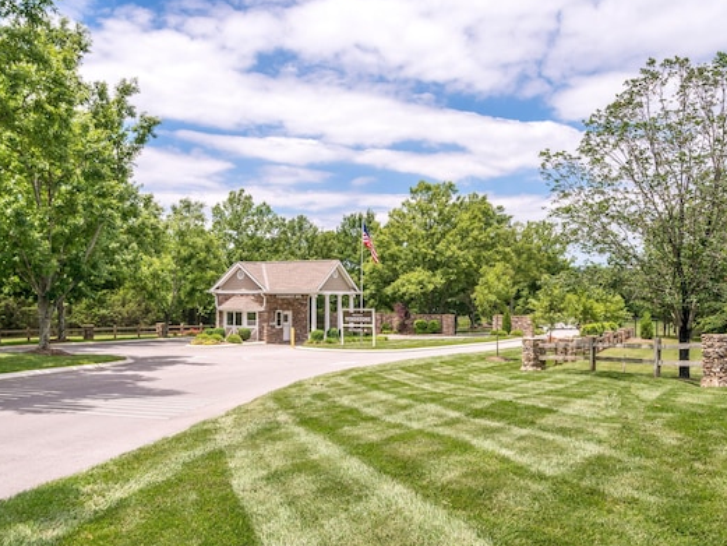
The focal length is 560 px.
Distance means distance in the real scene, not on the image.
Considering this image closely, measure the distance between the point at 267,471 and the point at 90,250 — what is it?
22149 mm

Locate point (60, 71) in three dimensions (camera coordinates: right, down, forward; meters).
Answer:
(-11.57, -7.67, 21.03)

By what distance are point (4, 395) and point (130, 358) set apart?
1180 cm

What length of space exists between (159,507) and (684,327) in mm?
16377

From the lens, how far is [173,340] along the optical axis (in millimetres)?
43167

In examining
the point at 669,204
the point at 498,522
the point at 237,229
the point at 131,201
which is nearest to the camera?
the point at 498,522

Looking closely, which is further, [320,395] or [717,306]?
[717,306]

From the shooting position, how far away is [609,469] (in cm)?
631

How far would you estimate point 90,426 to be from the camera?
9816 millimetres

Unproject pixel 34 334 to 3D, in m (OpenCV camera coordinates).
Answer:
(-23.49, 4.39, 38.94)

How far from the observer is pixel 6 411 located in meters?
11.2

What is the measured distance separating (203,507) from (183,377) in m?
13.1

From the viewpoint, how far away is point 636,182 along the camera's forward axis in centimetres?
1690

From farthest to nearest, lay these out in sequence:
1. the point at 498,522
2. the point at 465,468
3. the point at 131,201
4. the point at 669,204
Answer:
the point at 131,201
the point at 669,204
the point at 465,468
the point at 498,522

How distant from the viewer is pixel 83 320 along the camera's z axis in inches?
1737

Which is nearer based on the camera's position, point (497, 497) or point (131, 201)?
point (497, 497)

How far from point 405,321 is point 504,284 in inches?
366

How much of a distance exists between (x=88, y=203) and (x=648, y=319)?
41.5 meters

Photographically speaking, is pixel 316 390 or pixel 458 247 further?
pixel 458 247

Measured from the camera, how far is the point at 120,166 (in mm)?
26017

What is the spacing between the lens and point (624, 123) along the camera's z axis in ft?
55.6

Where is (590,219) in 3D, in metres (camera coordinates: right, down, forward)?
(6.91, -1.61, 17.37)

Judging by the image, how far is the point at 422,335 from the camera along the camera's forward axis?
47.3 m
